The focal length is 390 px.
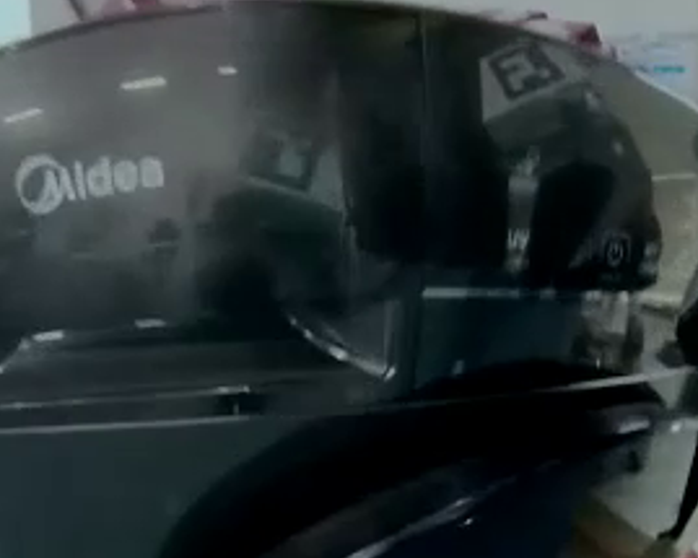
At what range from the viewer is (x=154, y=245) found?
11.1 centimetres

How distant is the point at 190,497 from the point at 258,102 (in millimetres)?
144

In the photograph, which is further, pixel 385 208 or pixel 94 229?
pixel 385 208

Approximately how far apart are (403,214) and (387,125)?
2.7cm

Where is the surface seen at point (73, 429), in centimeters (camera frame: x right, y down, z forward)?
(-10.0, 5.1, 11.3)

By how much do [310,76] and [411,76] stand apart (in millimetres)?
30

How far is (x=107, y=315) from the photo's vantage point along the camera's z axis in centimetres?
11.0

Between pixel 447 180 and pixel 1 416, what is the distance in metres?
0.181

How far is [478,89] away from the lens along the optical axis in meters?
0.130

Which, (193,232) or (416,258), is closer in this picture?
(193,232)

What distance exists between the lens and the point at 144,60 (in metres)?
0.102

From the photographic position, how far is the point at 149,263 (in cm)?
11.2

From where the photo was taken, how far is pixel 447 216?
135mm

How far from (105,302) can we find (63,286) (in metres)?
0.015

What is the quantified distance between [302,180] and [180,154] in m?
0.036

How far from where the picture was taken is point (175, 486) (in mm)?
128

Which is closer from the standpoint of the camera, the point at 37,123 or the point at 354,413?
the point at 37,123

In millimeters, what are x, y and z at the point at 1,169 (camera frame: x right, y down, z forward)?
(-100, -42, 93)

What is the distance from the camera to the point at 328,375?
0.135 metres

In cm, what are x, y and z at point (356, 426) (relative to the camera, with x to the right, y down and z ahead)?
(0.5, 5.4, 14.2)

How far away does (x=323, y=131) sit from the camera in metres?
0.120
